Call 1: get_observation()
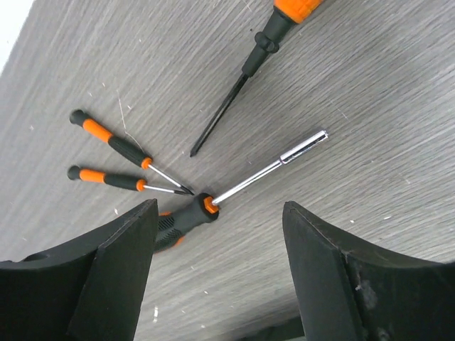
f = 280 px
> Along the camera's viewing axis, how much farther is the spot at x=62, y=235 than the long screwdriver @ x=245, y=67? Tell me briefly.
Something like 161 mm.
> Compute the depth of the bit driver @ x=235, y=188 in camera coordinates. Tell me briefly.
Its depth is about 221 mm.
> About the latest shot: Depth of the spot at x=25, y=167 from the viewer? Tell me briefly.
346 mm.
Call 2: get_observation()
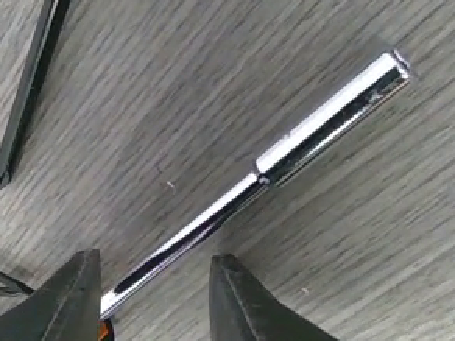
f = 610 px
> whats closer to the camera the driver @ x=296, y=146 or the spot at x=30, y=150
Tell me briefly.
The driver @ x=296, y=146 is closer to the camera.
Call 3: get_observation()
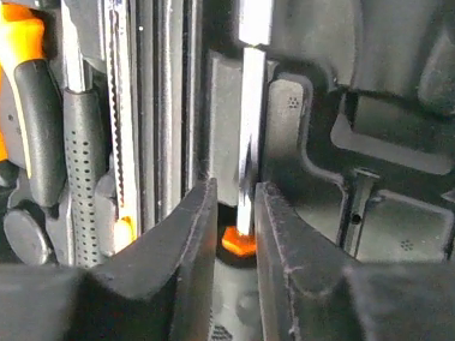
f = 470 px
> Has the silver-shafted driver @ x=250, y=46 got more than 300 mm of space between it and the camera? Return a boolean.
False
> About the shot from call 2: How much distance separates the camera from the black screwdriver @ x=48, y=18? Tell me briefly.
Estimated at 131 mm.
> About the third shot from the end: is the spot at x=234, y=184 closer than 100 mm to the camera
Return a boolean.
False
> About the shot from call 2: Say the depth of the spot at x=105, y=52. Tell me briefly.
Approximately 138 mm.
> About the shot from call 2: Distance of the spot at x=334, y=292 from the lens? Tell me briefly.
I'd say 143 mm.
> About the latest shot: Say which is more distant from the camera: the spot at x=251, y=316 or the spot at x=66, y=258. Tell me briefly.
The more distant is the spot at x=66, y=258.
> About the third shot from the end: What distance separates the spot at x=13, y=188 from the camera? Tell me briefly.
Around 369 mm.
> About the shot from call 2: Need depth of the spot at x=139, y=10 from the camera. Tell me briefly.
It's roughly 132 mm from the lens.
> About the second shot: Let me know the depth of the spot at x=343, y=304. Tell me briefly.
Looks like 143 mm.
